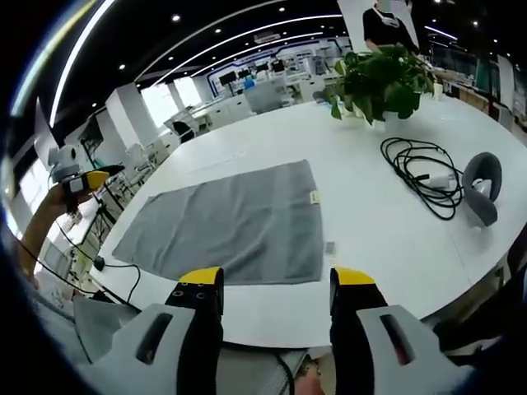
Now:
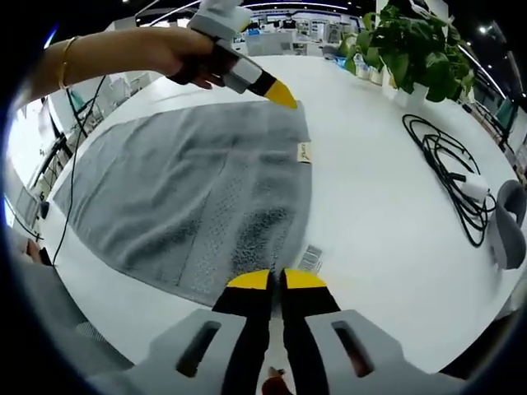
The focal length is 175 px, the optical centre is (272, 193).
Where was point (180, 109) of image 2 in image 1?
[222, 179]
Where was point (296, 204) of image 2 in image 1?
[316, 228]
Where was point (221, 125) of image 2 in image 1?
[259, 189]
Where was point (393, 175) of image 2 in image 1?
[370, 195]
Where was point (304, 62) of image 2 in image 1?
[301, 115]
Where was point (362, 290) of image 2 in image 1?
[356, 260]
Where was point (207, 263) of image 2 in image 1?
[274, 264]
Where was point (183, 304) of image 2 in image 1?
[264, 287]
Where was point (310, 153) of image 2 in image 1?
[317, 197]
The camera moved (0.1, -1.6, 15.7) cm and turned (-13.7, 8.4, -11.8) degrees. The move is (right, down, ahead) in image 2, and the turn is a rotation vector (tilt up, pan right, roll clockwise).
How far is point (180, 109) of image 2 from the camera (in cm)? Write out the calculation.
Match in image 1: (222, 179)
Lens distortion: too large to triangulate
Estimated depth ≈ 33.2 cm
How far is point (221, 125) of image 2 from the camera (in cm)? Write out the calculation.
Match in image 1: (259, 189)
Lens distortion: too large to triangulate
Estimated depth ≈ 26.3 cm
